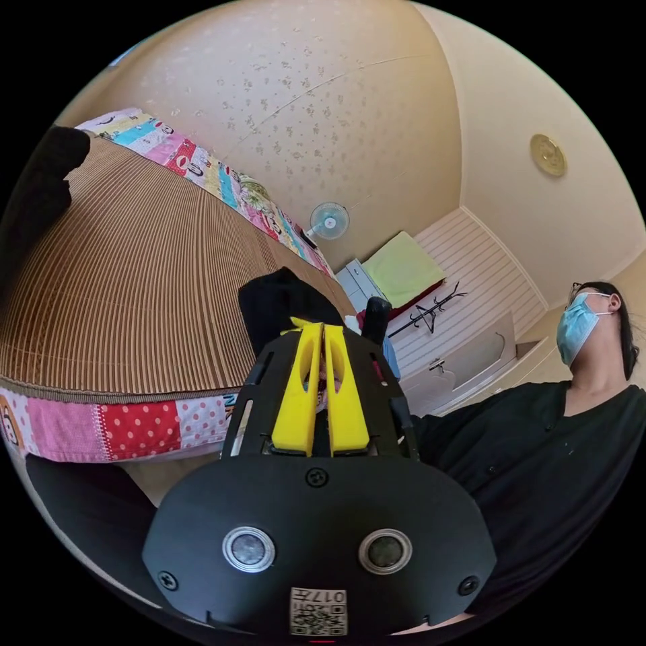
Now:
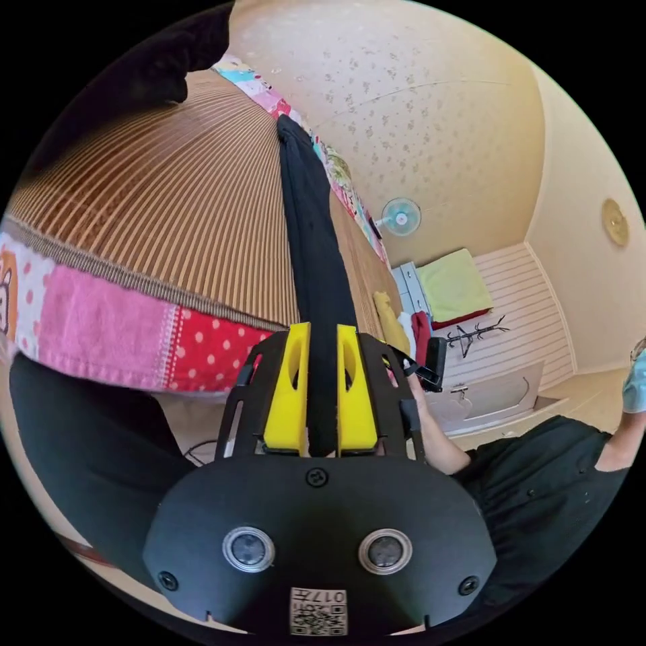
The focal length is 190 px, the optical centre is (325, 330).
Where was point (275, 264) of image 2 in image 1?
[167, 337]
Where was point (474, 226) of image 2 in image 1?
[406, 207]
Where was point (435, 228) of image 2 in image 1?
[367, 220]
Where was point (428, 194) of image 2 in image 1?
[351, 190]
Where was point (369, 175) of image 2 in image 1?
[286, 189]
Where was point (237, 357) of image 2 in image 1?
[149, 429]
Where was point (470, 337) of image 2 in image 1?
[432, 312]
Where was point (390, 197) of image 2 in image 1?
[314, 205]
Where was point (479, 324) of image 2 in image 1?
[437, 296]
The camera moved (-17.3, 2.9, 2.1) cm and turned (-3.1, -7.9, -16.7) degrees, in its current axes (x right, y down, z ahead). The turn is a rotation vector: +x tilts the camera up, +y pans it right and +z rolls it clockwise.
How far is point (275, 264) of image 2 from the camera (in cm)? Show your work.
In image 1: (167, 337)
Lens distortion: too large to triangulate
Depth ~ 32.1 cm
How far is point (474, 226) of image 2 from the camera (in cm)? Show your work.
In image 1: (406, 207)
Lens distortion: too large to triangulate
Depth ~ 192.4 cm
